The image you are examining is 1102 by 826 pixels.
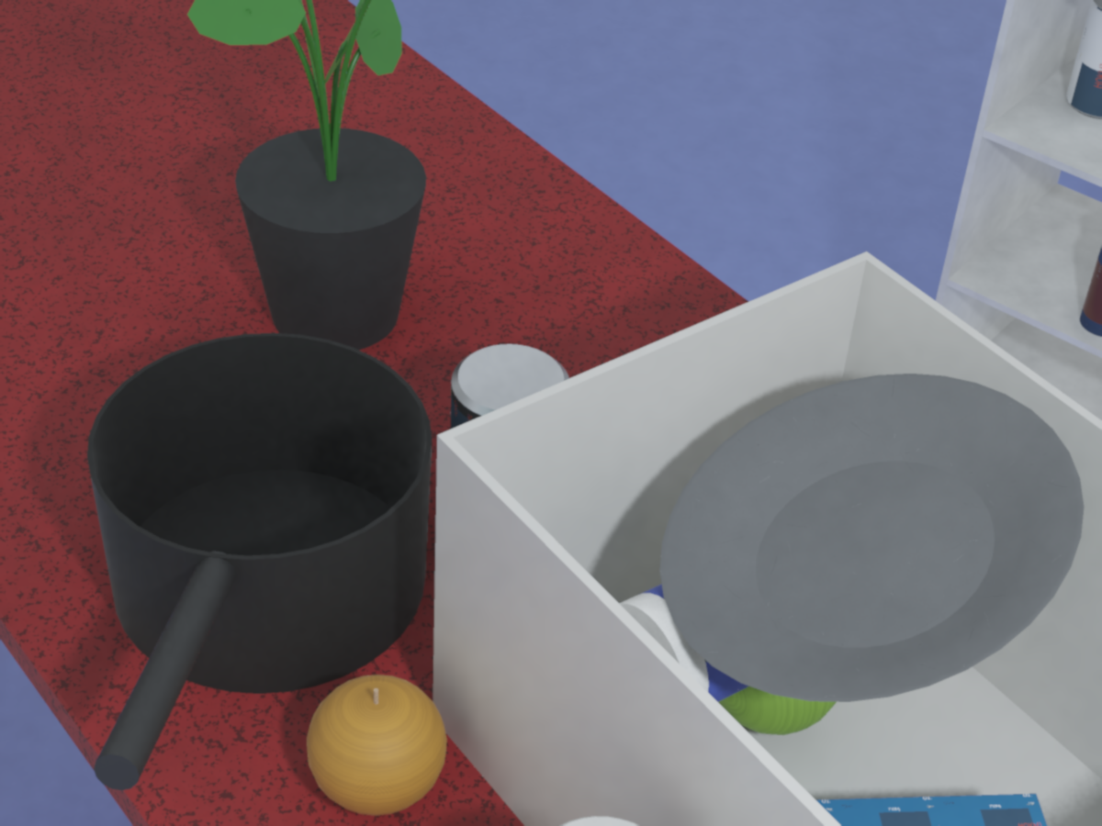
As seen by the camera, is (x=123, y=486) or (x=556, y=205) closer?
(x=123, y=486)

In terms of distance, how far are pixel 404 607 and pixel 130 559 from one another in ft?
0.549

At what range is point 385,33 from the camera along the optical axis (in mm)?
1253

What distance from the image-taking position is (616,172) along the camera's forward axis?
3.134m

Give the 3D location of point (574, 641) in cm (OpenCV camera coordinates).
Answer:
(1.1, 11.1, 88.4)

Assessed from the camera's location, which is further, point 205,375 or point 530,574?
point 205,375

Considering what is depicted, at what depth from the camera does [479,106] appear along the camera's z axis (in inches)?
62.55

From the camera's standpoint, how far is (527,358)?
1153mm

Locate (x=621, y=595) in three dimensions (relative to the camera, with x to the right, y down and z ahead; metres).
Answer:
(0.043, 0.110, 1.109)

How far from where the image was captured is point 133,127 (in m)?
1.534

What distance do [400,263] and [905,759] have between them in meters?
0.493

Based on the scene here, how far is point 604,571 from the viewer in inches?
42.64

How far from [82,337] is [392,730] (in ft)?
1.581

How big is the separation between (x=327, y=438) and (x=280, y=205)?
172 millimetres

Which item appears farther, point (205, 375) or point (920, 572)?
point (205, 375)

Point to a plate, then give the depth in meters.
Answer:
(871, 538), 0.942 meters

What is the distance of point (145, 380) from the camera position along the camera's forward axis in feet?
3.677

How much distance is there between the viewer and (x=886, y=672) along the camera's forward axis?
867mm
